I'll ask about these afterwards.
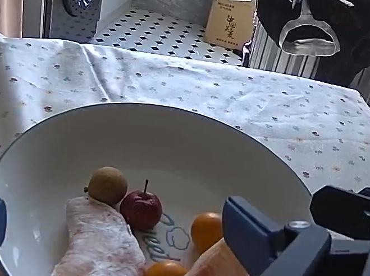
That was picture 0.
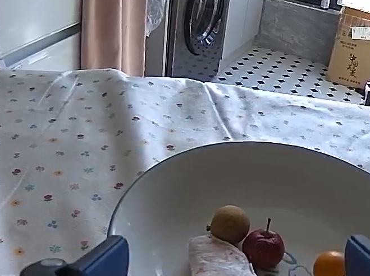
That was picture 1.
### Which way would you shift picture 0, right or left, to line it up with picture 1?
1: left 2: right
2

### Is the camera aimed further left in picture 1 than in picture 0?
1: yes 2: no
1

